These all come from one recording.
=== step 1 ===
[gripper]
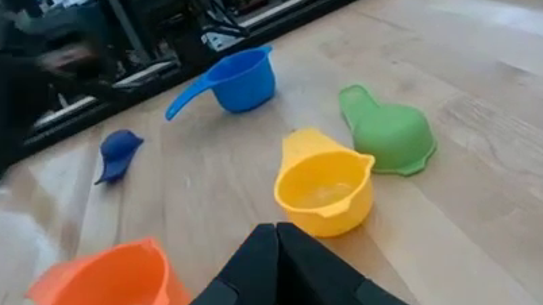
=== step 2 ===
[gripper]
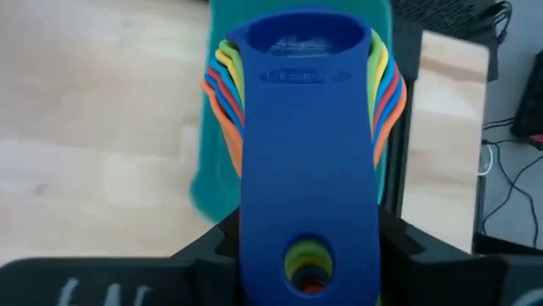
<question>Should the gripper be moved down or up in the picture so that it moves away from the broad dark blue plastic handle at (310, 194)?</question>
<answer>down</answer>
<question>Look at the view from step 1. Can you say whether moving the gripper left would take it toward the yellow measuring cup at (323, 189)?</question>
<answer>no</answer>
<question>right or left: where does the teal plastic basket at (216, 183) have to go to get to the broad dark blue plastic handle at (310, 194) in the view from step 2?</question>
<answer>right</answer>
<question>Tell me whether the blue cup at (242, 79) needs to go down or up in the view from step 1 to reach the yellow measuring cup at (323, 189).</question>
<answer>down</answer>
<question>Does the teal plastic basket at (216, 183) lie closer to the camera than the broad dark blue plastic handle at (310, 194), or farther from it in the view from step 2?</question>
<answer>farther</answer>
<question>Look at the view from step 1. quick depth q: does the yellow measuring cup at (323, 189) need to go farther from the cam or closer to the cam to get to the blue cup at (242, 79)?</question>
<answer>farther</answer>
